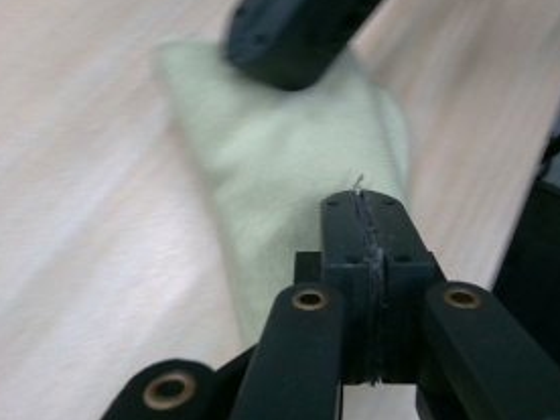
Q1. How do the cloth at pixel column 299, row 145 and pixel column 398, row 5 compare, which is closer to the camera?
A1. The cloth at pixel column 299, row 145.

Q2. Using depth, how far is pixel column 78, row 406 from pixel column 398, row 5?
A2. 173 millimetres.

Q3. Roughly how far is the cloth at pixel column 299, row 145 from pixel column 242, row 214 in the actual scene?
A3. 22 millimetres.

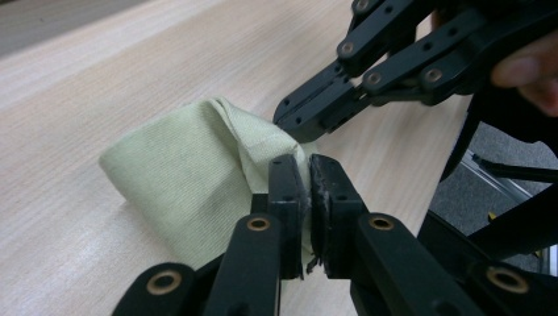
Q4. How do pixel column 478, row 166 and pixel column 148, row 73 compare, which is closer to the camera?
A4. Pixel column 148, row 73.

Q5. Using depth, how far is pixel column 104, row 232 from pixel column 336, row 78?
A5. 118 millimetres.

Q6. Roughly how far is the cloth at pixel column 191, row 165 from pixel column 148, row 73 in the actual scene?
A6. 93 millimetres.

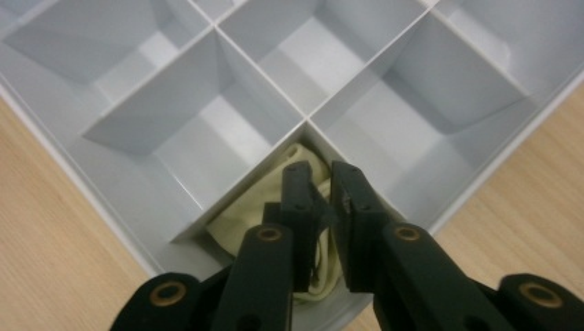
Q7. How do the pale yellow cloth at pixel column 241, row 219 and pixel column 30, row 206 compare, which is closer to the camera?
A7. The pale yellow cloth at pixel column 241, row 219.

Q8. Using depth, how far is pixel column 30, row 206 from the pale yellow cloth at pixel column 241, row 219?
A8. 147 millimetres.

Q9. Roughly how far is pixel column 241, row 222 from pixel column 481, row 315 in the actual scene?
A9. 97 millimetres.

